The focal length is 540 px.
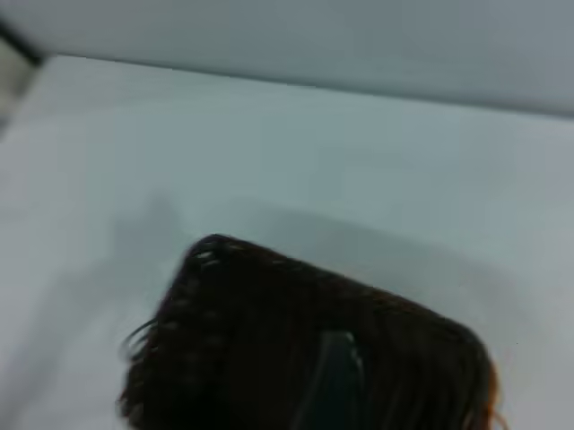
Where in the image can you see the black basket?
(242, 339)

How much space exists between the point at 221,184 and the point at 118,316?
0.715 feet

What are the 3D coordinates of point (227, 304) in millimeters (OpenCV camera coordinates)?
(-56, 86, 557)

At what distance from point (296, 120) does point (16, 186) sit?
476 millimetres

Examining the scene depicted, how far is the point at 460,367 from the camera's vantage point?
42.5 cm

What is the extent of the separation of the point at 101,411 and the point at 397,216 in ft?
1.38

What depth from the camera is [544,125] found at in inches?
24.04

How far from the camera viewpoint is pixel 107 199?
80.1cm

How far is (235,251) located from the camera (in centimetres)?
55.1

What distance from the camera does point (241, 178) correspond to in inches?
28.76

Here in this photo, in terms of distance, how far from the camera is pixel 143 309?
69.8 centimetres

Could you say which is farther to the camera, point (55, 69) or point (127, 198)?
point (55, 69)

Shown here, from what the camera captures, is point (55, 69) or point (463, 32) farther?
point (55, 69)

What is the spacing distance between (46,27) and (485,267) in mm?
785

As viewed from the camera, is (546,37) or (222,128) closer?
(546,37)

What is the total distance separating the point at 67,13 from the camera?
83.8 centimetres

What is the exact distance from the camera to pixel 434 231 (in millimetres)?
604

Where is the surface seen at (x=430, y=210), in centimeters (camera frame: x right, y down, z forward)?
(16.7, -1.0, 61.6)
